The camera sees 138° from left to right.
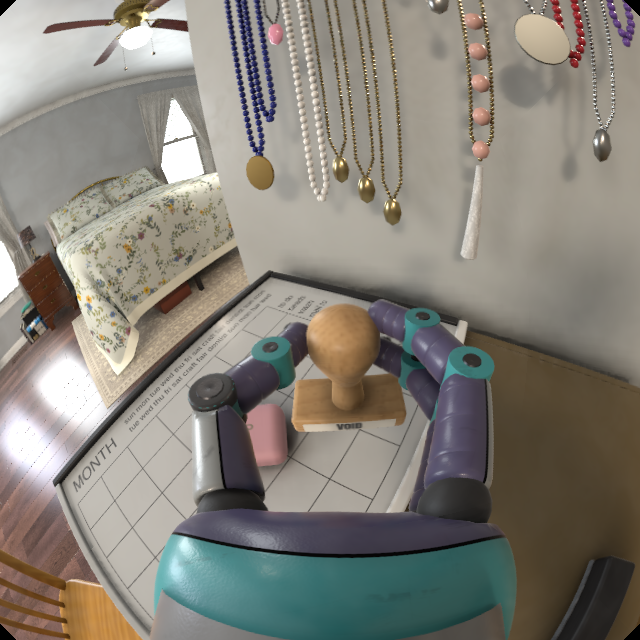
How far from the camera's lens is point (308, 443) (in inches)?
7.99

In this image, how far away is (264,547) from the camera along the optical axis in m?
0.03

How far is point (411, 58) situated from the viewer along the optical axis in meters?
0.16

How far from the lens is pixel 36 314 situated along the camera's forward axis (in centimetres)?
179.7

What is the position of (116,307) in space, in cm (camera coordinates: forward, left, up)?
(126.6, 121.6, 7.5)

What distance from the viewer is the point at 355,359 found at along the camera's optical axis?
9.9 centimetres

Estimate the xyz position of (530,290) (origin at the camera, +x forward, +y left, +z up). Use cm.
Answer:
(24.1, -24.6, 3.4)

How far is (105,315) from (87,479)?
1396 mm

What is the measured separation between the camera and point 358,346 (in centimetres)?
9.7

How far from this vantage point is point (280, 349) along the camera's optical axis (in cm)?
9.8

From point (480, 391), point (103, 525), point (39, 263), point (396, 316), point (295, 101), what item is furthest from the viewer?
point (39, 263)

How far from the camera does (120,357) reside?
1298mm

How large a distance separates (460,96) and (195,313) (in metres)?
1.75

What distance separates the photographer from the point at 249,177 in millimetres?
281

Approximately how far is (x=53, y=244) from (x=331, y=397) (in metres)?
3.65

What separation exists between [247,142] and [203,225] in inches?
61.63

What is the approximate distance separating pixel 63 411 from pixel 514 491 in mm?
2073

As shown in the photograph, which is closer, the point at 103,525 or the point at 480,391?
the point at 480,391

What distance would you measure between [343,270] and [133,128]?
156.26 inches

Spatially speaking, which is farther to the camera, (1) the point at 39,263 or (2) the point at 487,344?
(1) the point at 39,263

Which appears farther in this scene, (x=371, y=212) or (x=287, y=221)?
(x=287, y=221)

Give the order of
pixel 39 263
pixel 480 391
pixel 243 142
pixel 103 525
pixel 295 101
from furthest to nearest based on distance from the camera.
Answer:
pixel 39 263
pixel 243 142
pixel 295 101
pixel 103 525
pixel 480 391

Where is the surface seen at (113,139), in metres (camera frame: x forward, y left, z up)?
(2.090, 2.625, 2.295)
